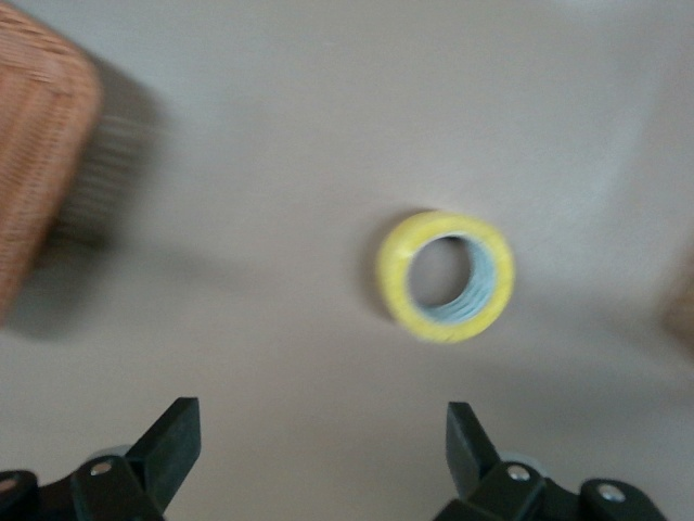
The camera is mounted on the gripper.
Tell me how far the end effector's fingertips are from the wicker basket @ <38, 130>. approximately 341 millimetres
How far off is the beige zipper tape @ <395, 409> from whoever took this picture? not in view
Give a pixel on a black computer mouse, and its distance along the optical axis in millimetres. not found
